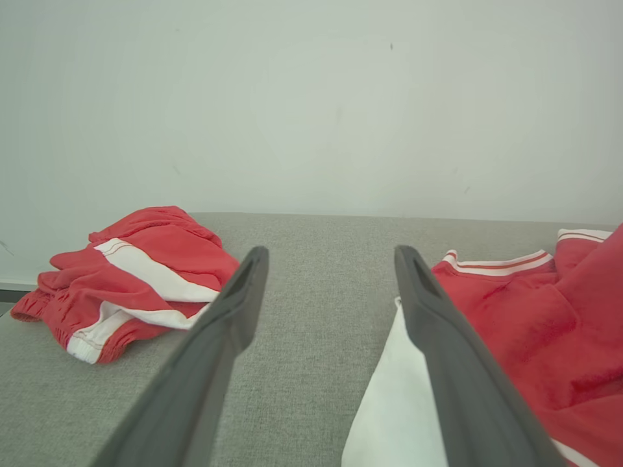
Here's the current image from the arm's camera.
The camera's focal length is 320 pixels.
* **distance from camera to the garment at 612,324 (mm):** 215
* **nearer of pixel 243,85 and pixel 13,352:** pixel 13,352
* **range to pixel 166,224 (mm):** 363
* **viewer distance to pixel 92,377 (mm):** 223
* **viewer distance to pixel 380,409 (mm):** 182
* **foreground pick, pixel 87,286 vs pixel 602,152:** pixel 87,286
